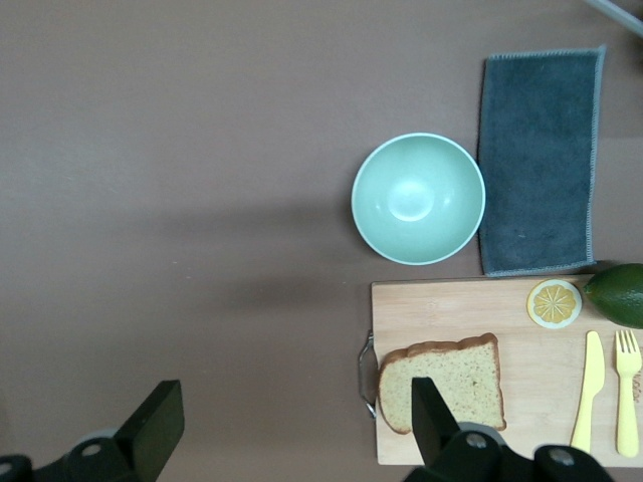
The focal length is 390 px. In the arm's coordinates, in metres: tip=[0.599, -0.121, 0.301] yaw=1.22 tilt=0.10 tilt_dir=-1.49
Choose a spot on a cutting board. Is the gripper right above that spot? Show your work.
Cutting board: pixel (541, 358)
Where the gripper would land: (336, 252)
Offset right in the image ≈ 0.240 m
Offset up in the image ≈ -0.126 m
Image right, in the arm's axes = (cos(yaw), sin(yaw)) = (cos(1.22), sin(1.22)) = (0.344, 0.939)
Image up, in the arm's axes = (-sin(yaw), cos(yaw)) = (-0.939, 0.344)
Move = offset right × image right + offset up × image up = 0.240 × (0.344, 0.939) + (-0.126) × (-0.939, 0.344) = (0.201, 0.182) m
Target = tip + move = (0.599, -0.121) + (0.201, 0.182) = (0.800, 0.061) m
Length of the move = √(0.201² + 0.182²) = 0.271 m
Lined up (within 0.02 m)? 0.271 ≥ 0.02, so no
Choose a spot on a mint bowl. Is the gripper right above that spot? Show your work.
Mint bowl: pixel (418, 186)
Where the gripper would land: (336, 252)
Offset right in the image ≈ 0.092 m
Offset up in the image ≈ 0.076 m
Image right, in the arm's axes = (cos(yaw), sin(yaw)) = (cos(1.22), sin(1.22)) = (0.344, 0.939)
Image up, in the arm's axes = (-sin(yaw), cos(yaw)) = (-0.939, 0.344)
Move = offset right × image right + offset up × image up = 0.092 × (0.344, 0.939) + 0.076 × (-0.939, 0.344) = (-0.040, 0.113) m
Target = tip + move = (0.599, -0.121) + (-0.040, 0.113) = (0.559, -0.008) m
Length of the move = √((-0.040)² + 0.113²) = 0.120 m
Lined up (within 0.02 m)? 0.120 ≥ 0.02, so no
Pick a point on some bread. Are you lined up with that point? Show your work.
Bread: pixel (463, 369)
Where the gripper would land: (336, 252)
Offset right in the image ≈ 0.147 m
Offset up in the image ≈ -0.131 m
Image right, in the arm's axes = (cos(yaw), sin(yaw)) = (cos(1.22), sin(1.22)) = (0.344, 0.939)
Image up, in the arm's axes = (-sin(yaw), cos(yaw)) = (-0.939, 0.344)
Move = offset right × image right + offset up × image up = 0.147 × (0.344, 0.939) + (-0.131) × (-0.939, 0.344) = (0.174, 0.093) m
Target = tip + move = (0.599, -0.121) + (0.174, 0.093) = (0.773, -0.028) m
Length of the move = √(0.174² + 0.093²) = 0.197 m
Lined up (within 0.02 m)? 0.197 ≥ 0.02, so no
